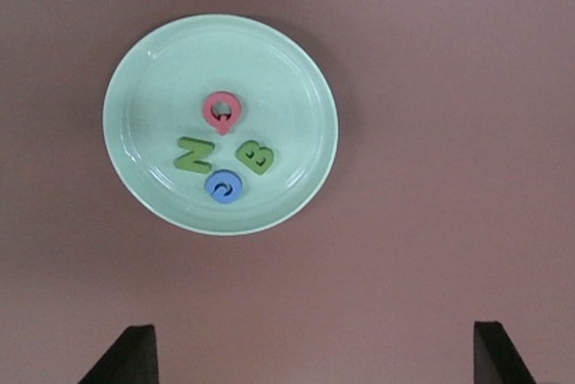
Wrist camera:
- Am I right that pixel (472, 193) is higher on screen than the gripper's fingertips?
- yes
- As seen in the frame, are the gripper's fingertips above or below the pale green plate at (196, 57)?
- below
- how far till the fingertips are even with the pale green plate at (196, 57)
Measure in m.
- ~0.305 metres
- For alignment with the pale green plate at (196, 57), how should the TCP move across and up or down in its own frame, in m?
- left by 0.118 metres; up by 0.092 metres
